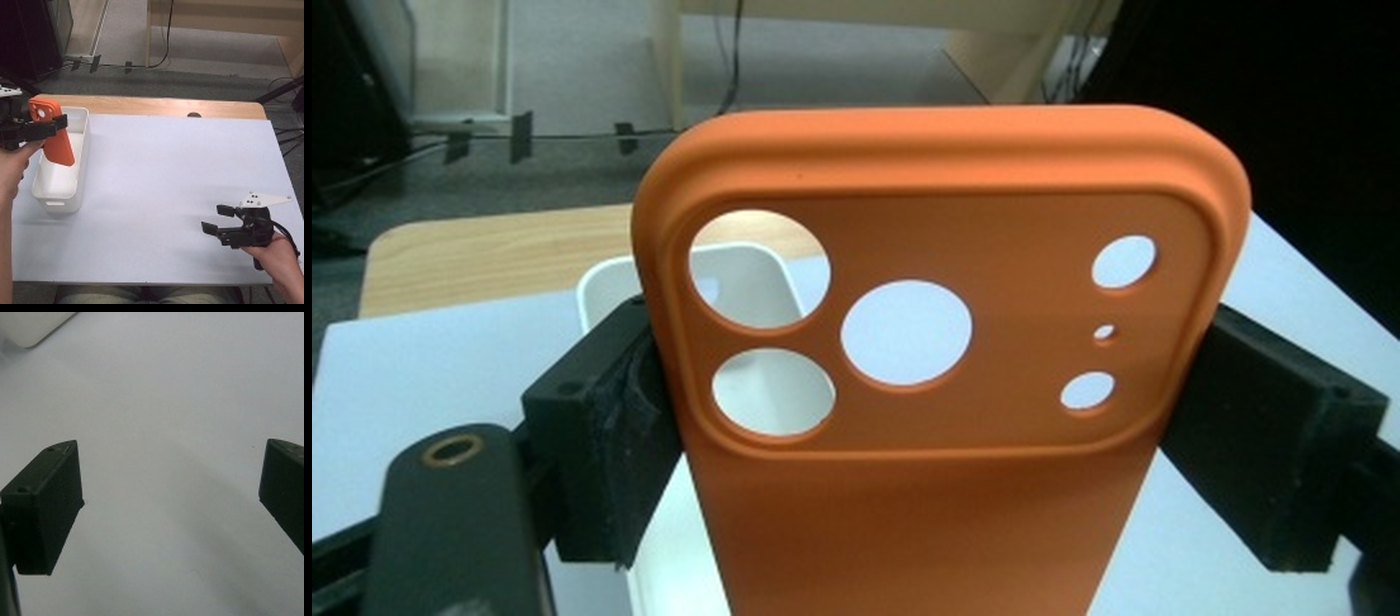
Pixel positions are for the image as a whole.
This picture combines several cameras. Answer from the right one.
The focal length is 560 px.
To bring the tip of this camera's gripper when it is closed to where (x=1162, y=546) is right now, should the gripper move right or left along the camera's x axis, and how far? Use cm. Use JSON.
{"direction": "right", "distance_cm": 17.7}

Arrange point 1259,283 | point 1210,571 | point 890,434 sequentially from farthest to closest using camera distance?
point 1259,283 → point 1210,571 → point 890,434

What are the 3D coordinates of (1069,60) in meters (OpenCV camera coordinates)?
(0.753, -0.871, 1.945)

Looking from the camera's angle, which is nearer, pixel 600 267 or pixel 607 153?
pixel 600 267

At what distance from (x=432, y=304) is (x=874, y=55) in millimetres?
2043

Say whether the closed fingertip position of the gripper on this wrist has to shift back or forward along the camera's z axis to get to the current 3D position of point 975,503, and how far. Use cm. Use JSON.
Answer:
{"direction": "back", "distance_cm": 2.4}

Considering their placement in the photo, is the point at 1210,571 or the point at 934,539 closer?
the point at 934,539

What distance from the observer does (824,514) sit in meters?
0.090

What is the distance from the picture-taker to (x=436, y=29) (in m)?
1.702

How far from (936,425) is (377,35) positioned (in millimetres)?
1557

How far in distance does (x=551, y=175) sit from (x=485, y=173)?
0.488 feet

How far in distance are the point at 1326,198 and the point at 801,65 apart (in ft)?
5.147

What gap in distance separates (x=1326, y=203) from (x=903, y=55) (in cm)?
154.9

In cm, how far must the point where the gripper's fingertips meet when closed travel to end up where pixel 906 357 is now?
27.6

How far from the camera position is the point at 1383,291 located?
946mm

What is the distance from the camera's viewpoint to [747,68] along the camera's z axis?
189.7 centimetres

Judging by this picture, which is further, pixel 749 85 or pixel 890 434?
pixel 749 85

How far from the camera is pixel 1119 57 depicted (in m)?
1.415

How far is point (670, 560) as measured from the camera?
28.5cm

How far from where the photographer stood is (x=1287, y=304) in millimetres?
514

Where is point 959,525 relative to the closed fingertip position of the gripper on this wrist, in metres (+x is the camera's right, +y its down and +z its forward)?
(0.008, 0.029, -0.021)

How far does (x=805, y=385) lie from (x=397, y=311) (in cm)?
26.4

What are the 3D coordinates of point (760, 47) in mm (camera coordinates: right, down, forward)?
(-346, -940, 2000)

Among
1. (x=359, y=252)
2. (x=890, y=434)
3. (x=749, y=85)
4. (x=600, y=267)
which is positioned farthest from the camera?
(x=749, y=85)

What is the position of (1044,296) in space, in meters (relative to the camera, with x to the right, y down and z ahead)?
(0.024, -0.002, 0.072)

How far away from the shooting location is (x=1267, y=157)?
3.753 feet

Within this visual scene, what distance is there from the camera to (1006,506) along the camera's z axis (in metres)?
0.090
